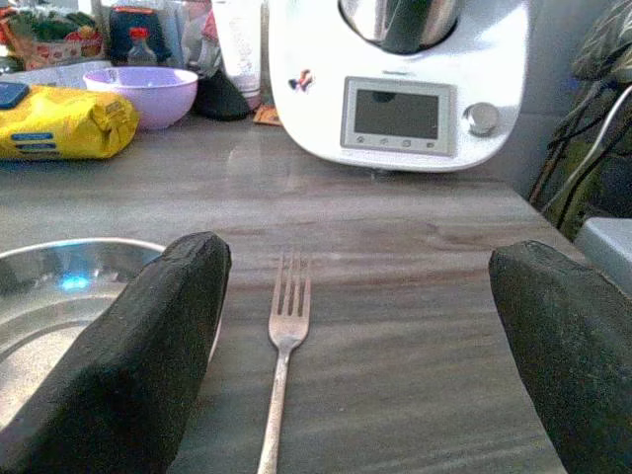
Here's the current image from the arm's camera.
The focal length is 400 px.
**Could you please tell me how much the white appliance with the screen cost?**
I'm sorry, but the photo can't show what the appliance cost.

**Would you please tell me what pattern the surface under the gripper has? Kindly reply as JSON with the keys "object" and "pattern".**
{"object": "tabletop", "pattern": "streaked, like wood grain"}

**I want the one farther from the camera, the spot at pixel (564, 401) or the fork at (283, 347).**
the fork at (283, 347)

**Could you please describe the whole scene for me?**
A metal fork lies on a grey, streaked surface between two dark gripper fingers, with a shiny round metal dish on the left. Behind them is a white appliance with a screen and a round knob. A yellow package, a pale purple bowl and other items sit towards the back left.

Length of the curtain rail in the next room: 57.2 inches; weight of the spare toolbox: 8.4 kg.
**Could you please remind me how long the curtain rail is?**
57.2 inches

